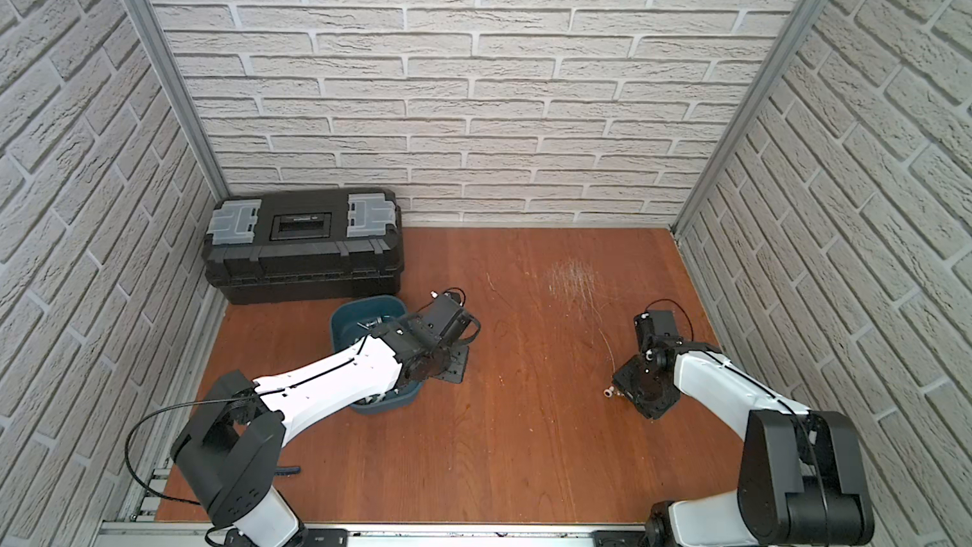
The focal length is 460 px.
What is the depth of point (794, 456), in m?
0.448
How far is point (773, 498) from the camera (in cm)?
44.0
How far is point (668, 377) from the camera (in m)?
0.666
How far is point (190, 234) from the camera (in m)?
1.052
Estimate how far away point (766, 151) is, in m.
0.954
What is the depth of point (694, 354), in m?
0.643
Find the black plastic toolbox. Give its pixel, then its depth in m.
(296, 244), 0.948 m
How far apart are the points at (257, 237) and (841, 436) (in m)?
0.948
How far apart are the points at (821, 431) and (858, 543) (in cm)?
10.0
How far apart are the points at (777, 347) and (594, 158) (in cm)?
54.9
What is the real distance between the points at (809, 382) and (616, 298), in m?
0.383
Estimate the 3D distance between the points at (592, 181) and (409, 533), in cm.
88.4
